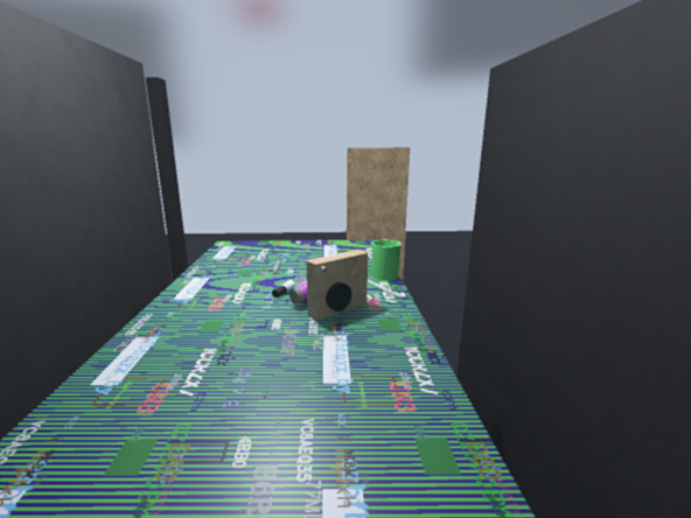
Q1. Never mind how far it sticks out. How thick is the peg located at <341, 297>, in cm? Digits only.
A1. 5.3

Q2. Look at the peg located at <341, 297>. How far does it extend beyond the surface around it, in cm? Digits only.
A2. 1.2

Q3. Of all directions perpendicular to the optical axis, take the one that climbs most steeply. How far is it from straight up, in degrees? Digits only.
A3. 16

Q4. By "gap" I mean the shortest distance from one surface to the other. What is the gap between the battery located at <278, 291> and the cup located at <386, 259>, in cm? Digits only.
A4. 19.4

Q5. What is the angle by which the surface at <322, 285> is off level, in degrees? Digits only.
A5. 89

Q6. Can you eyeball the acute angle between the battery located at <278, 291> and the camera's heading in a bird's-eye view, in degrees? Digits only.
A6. 24

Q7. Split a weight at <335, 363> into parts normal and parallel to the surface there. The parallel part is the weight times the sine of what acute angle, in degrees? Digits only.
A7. 0

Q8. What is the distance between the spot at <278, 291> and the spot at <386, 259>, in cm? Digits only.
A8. 26.3

